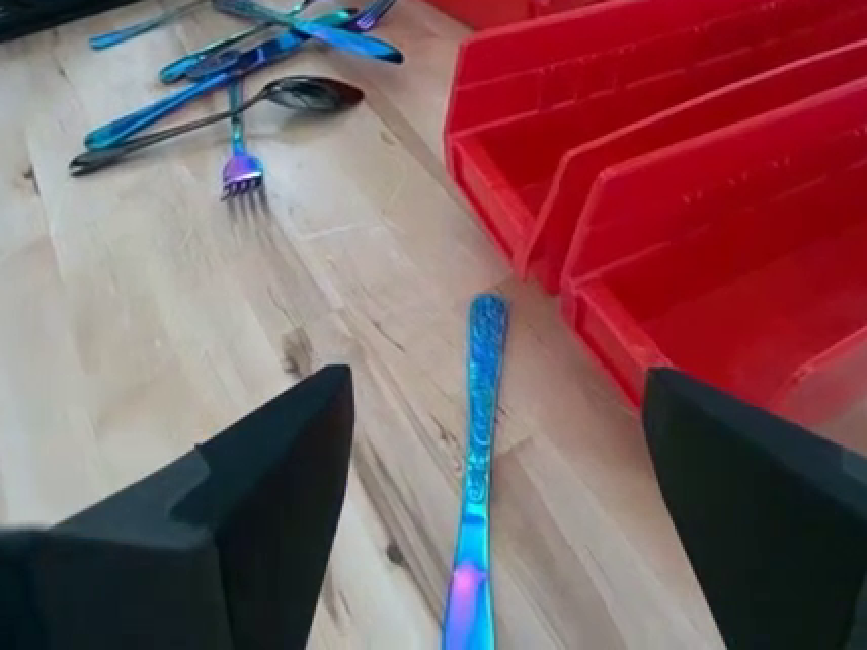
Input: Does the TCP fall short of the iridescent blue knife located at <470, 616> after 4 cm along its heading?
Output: yep
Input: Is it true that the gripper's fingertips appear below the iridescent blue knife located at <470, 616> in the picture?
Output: Nope.
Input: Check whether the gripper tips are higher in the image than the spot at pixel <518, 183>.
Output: Nope.
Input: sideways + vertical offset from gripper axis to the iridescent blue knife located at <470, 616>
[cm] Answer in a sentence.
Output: To point right at the iridescent blue knife located at <470, 616>, I need to shift 0.0 cm to the left and 14.7 cm down.
